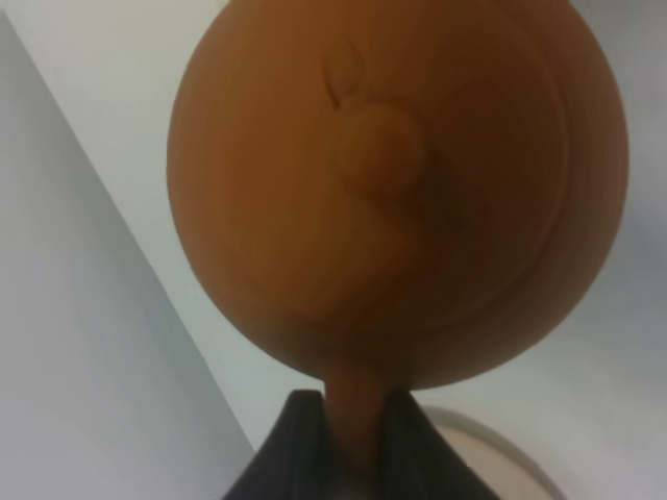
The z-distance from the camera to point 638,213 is 19.3 cm.
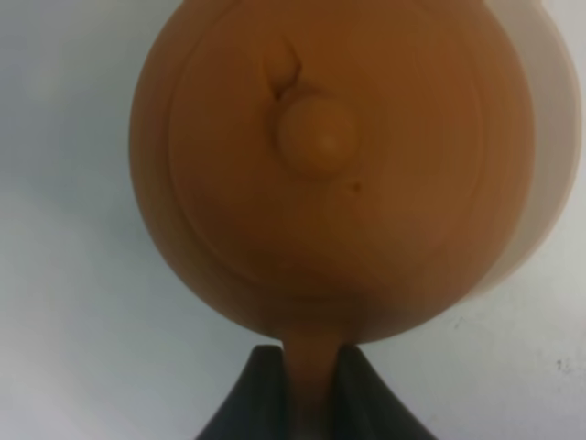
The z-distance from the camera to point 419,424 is 8.6 cm.
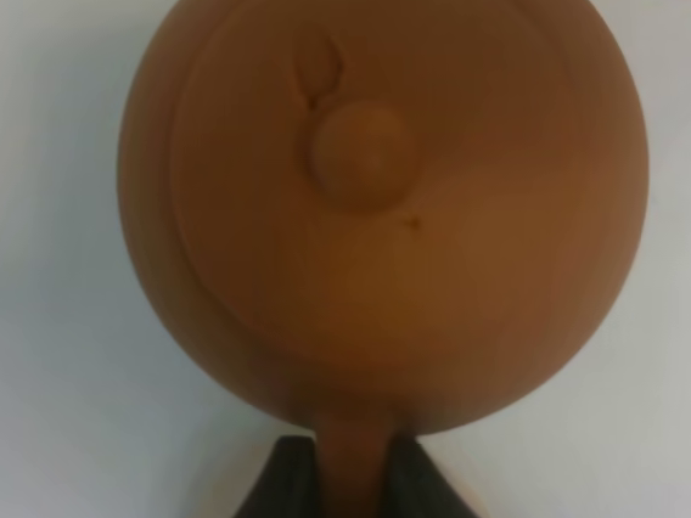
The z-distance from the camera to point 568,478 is 22.6 cm.
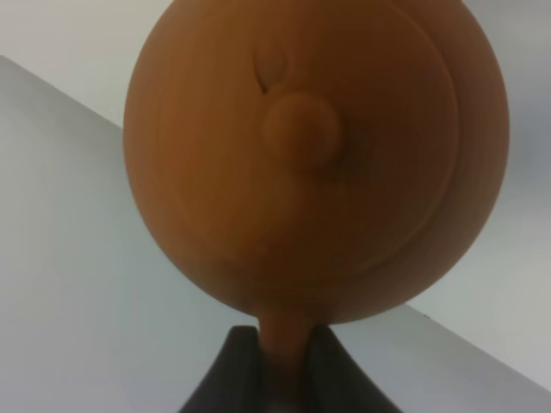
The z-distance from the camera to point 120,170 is 35.1 cm.
